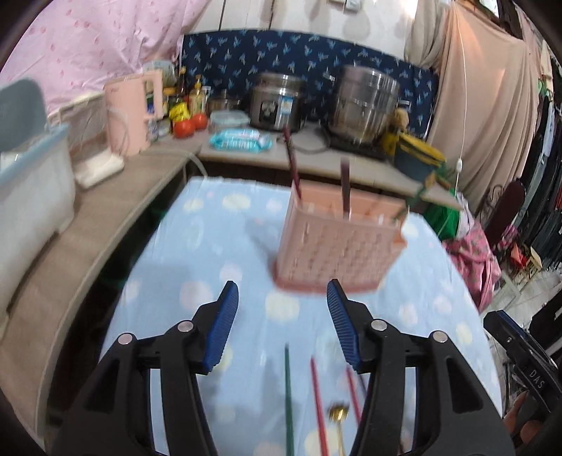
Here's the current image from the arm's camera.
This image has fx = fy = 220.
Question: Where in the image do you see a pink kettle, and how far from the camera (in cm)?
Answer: <132, 108>, 42.7 cm

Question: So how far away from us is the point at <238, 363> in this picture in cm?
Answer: 21.8 cm

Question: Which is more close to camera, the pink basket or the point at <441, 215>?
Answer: the pink basket

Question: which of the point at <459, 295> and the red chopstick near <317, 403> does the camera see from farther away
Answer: the point at <459, 295>

